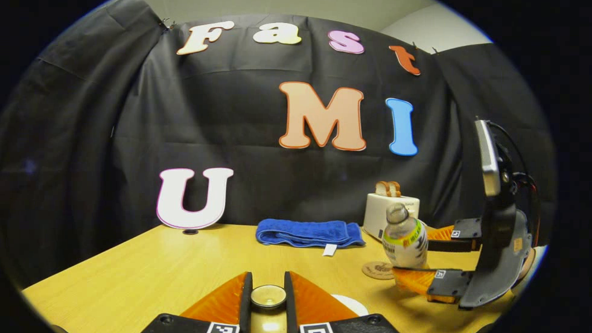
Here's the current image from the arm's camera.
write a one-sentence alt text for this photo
a wide-angle view from a robot gripper over a wooden table, with big letters on and in front of a dark cloth backdrop.
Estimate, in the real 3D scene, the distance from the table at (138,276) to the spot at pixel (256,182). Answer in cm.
62.4cm
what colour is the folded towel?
blue
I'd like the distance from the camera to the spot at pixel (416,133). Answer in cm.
83.4cm
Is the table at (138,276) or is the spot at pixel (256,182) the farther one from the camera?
the spot at pixel (256,182)
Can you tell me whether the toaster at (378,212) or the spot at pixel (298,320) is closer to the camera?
the spot at pixel (298,320)
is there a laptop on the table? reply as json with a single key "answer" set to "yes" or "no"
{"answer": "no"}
